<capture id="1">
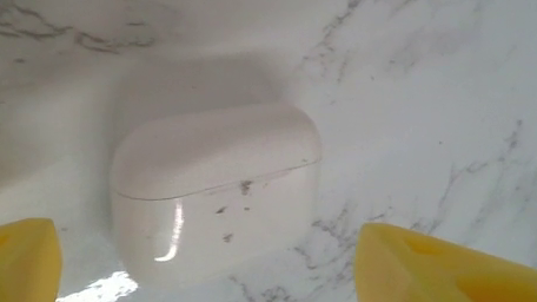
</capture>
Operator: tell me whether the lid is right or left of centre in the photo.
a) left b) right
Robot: a)
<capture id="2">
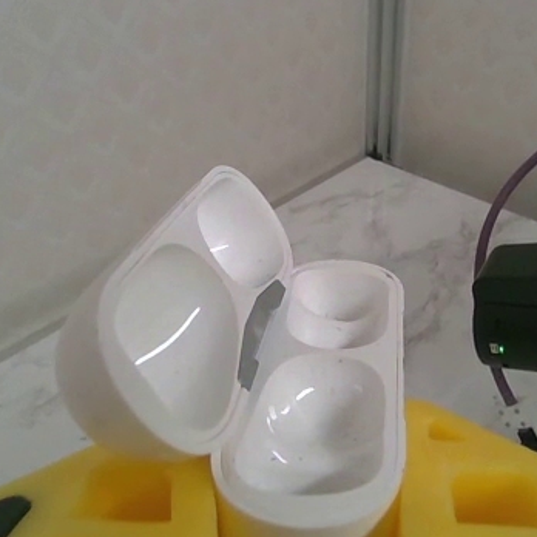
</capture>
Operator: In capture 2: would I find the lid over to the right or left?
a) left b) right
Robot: a)
